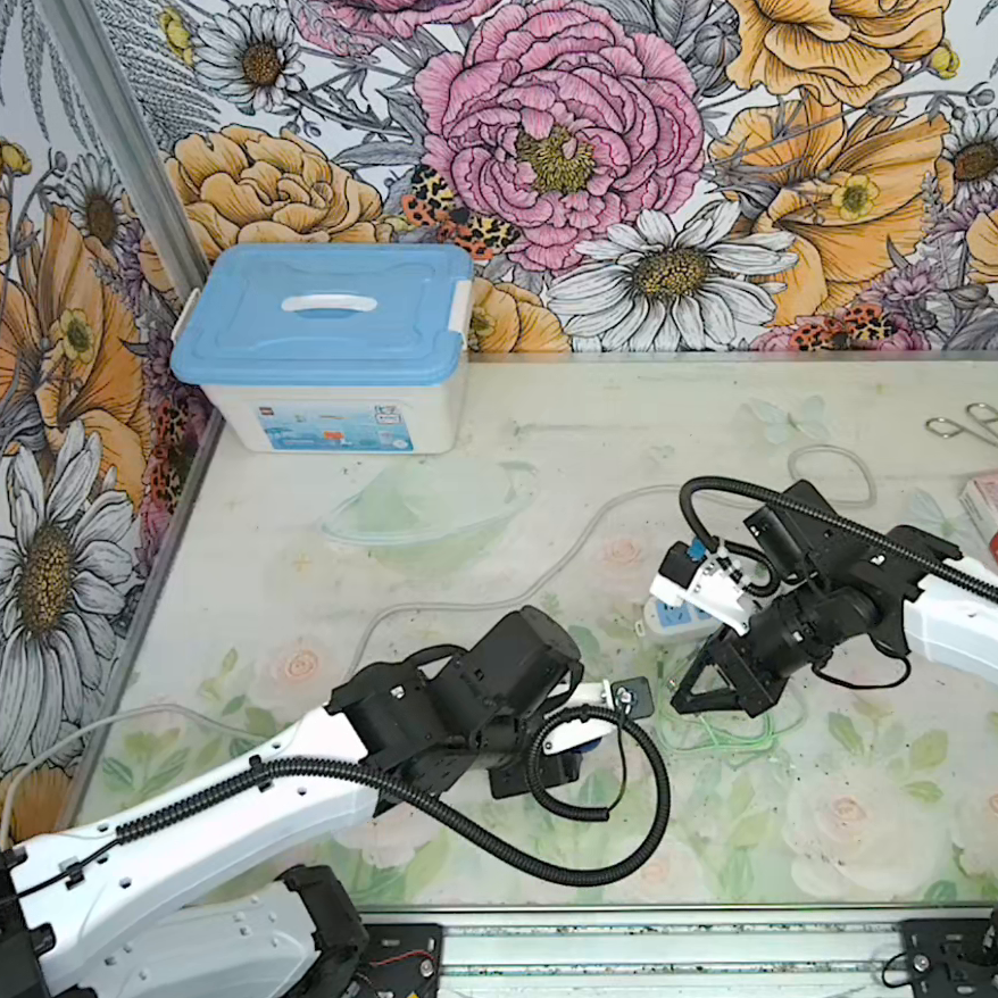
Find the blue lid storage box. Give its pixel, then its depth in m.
(305, 376), 0.990 m
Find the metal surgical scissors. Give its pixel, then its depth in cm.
(984, 417), 117.1 cm
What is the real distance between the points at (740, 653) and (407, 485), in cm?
55.5
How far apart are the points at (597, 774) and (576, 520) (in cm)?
31.1
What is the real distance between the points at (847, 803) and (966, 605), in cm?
38.5
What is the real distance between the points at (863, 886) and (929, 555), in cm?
38.9
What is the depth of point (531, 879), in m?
0.538
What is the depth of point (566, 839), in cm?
82.7
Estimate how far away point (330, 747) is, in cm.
52.1
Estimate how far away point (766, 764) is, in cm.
87.6
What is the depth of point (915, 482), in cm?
110.5
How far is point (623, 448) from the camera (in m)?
1.138
